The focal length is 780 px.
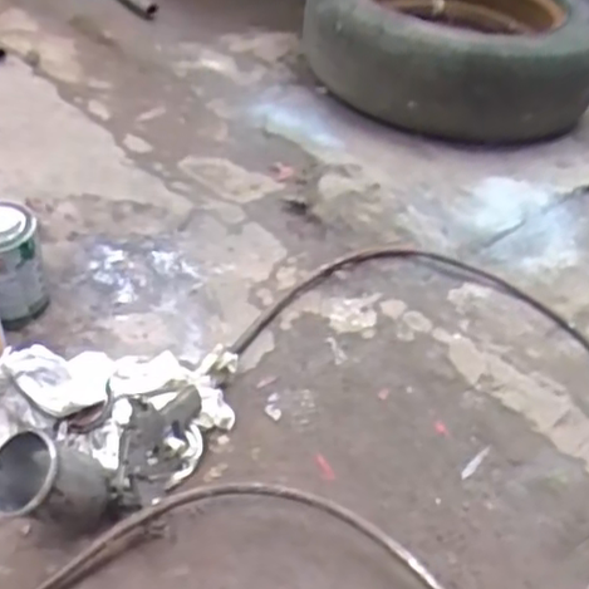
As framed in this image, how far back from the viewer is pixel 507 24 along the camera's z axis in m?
1.609

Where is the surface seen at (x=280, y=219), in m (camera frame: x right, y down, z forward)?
(-0.021, -0.115, 1.203)

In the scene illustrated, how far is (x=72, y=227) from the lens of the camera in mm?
1162

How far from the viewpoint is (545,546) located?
83.8cm

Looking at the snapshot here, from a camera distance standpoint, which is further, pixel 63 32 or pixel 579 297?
pixel 63 32

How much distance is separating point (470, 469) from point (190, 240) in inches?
20.29

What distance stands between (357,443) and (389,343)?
15.9 cm

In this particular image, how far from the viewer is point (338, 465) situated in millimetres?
877

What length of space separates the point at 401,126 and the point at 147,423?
85.5 centimetres

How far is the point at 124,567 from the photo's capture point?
0.791m

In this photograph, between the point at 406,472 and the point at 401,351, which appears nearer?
the point at 406,472

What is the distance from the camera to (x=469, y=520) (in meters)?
0.858

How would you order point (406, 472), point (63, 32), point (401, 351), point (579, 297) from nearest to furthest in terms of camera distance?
point (406, 472) < point (401, 351) < point (579, 297) < point (63, 32)

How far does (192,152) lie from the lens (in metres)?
1.342

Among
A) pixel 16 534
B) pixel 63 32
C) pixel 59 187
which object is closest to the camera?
pixel 16 534

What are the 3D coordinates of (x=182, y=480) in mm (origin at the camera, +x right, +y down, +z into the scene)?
(-121, 201, 849)

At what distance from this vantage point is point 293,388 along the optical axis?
96.5 cm

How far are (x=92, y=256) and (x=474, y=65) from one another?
2.342 ft

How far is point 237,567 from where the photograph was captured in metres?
0.802

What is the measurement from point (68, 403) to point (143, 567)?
19.5cm

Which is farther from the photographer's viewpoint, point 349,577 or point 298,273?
point 298,273

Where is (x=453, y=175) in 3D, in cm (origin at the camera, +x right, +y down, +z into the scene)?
(27.0, -20.2, 132.3)

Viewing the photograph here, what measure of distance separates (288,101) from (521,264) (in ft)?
1.801
